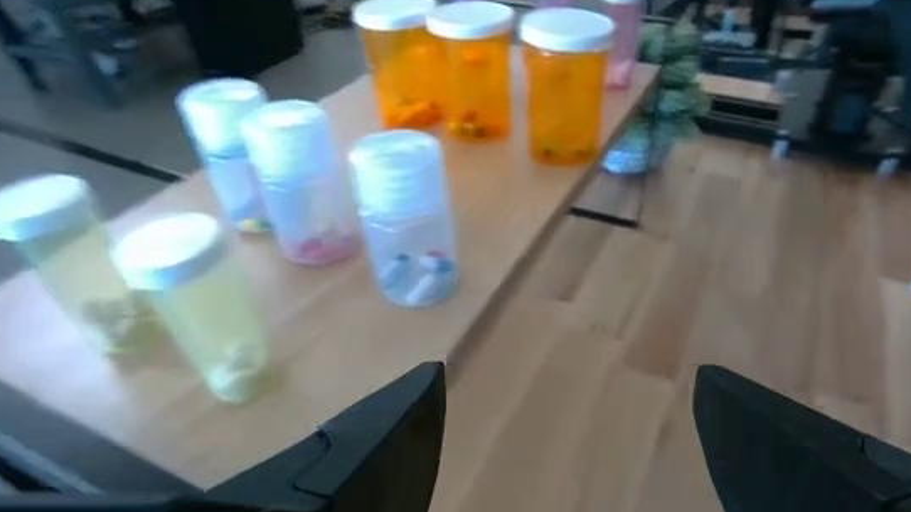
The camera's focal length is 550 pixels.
Edge to edge, the yellow-green medicine bottle @ 174,260 spans 26 millimetres.
The estimated length of the yellow-green medicine bottle @ 174,260 is 59 millimetres.
A straight line from the yellow-green medicine bottle @ 174,260 to the white cap @ 39,206 would be 62 millimetres long.
